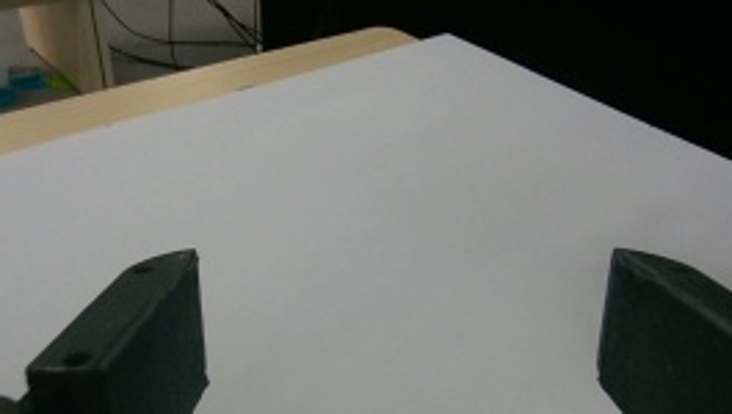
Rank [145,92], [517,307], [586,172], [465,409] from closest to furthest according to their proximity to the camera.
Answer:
[465,409] → [517,307] → [586,172] → [145,92]

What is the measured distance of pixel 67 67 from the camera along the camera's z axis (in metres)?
1.75

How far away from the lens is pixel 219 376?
278mm

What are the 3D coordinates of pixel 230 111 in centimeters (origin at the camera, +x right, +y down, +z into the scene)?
(-10.9, -7.6, 48.5)

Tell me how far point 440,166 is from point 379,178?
0.05 m

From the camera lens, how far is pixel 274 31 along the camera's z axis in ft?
5.17

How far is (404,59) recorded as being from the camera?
2.040ft

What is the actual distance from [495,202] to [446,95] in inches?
6.69

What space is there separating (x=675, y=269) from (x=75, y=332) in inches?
3.41

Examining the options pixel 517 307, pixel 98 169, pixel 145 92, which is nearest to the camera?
pixel 517 307

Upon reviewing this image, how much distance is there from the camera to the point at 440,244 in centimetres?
38.0

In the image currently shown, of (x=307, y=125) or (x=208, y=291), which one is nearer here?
(x=208, y=291)

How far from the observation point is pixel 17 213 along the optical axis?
35.3 centimetres

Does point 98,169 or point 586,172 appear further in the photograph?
point 586,172

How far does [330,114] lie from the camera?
0.50m

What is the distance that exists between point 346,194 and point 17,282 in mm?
205

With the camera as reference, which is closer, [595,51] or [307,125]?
[307,125]

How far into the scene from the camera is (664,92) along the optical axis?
37.03 inches

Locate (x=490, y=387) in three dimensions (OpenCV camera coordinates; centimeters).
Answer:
(6.2, 9.0, 29.3)

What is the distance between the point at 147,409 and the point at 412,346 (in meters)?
0.24

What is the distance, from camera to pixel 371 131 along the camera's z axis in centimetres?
48.9

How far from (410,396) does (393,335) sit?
0.04 metres

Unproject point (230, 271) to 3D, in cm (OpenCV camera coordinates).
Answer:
(-7.7, 3.7, 33.5)
